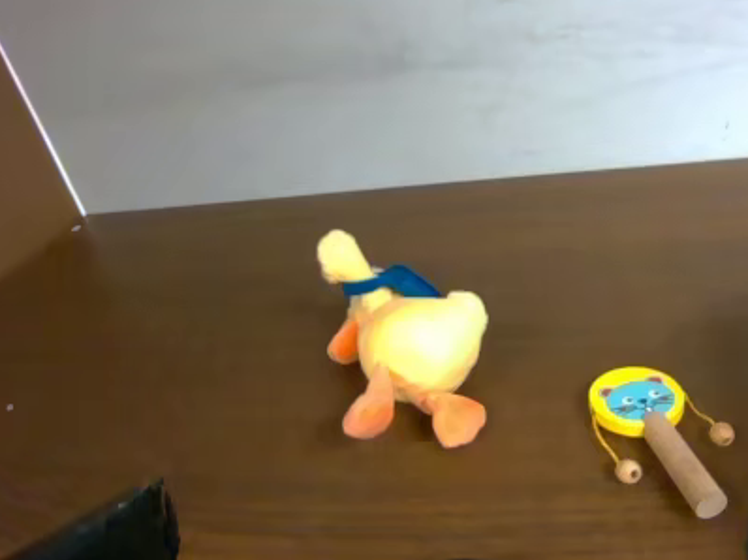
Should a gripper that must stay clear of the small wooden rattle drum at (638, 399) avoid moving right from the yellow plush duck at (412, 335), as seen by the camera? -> yes
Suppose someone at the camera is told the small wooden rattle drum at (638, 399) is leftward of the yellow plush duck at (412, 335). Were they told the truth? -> no
